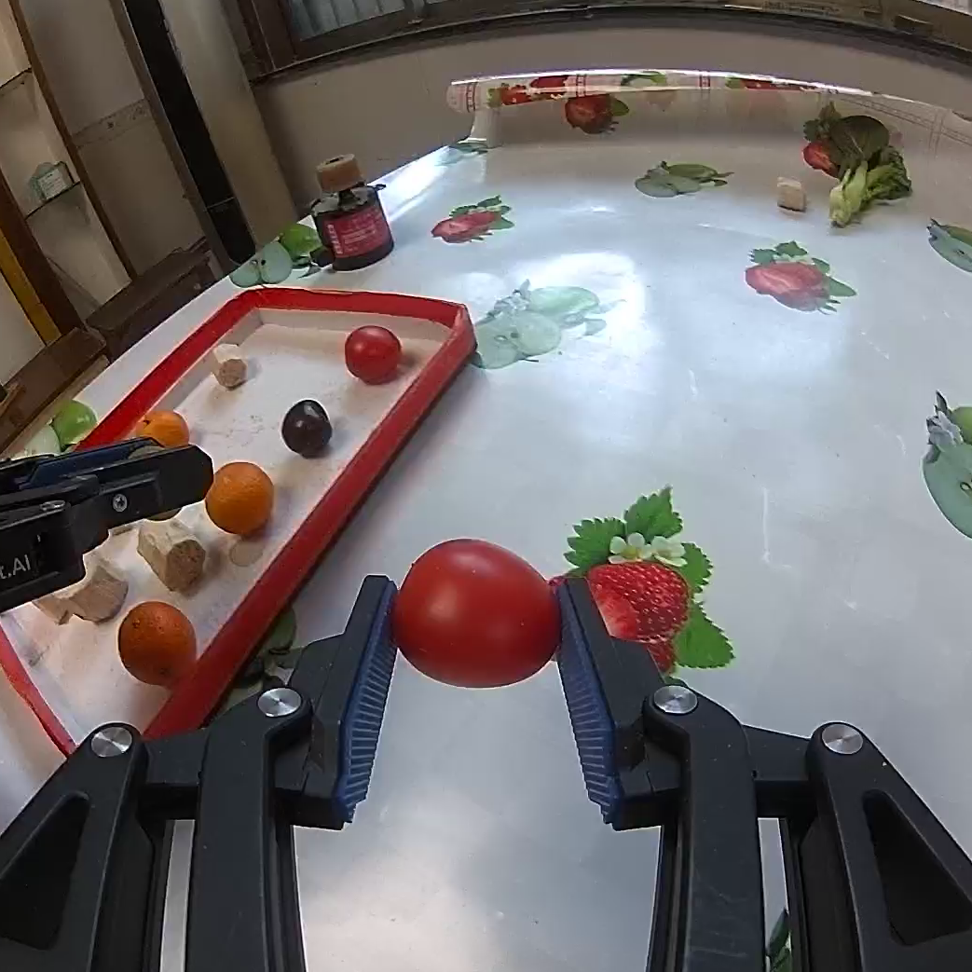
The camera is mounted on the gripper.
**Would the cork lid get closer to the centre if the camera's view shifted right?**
No.

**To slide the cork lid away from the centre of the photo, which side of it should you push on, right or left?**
Right.

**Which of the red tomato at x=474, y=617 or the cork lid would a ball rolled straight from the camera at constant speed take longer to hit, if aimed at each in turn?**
The cork lid.

